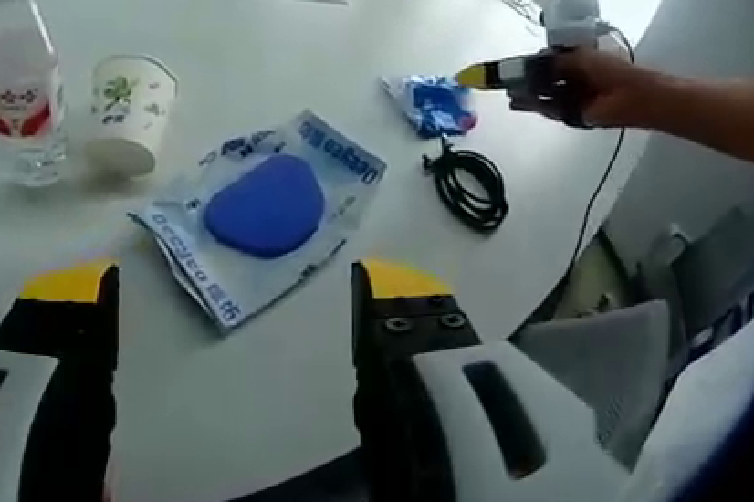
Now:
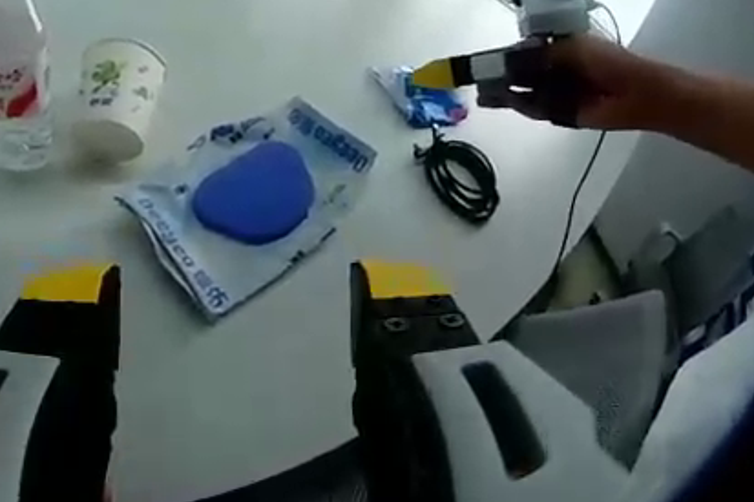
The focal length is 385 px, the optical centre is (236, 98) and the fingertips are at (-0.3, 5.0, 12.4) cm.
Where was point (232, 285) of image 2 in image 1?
[245, 298]
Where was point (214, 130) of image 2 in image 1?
[225, 144]
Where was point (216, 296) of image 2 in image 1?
[229, 310]
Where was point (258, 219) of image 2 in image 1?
[269, 233]
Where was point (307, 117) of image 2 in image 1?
[317, 130]
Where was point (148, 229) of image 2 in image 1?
[162, 244]
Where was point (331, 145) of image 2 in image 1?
[341, 157]
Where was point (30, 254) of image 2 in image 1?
[44, 270]
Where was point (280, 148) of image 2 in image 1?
[290, 161]
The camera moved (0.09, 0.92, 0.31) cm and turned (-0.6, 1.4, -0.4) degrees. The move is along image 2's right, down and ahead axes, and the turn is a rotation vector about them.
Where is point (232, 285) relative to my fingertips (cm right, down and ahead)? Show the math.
Same point in image 1: (245, 298)
Lens distortion: too large to triangulate
Depth ≈ 23.6 cm
Right of the camera ≈ -0.3 cm
Down from the camera ≈ 12.4 cm
Offset = (right, down, depth) - fingertips = (-0.3, 12.4, 23.6) - (-0.3, 5.0, 12.4) = (0.0, 7.4, 11.2) cm
Between the fingers? no
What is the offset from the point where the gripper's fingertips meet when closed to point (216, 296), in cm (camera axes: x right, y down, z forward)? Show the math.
Same point in image 1: (229, 310)
Lens distortion: too large to triangulate
Depth ≈ 21.9 cm
Right of the camera ≈ -1.3 cm
Down from the camera ≈ 12.4 cm
Offset = (right, down, depth) - fingertips = (-1.3, 12.4, 21.9) - (-0.3, 5.0, 12.4) = (-1.0, 7.4, 9.5) cm
Between the fingers? no
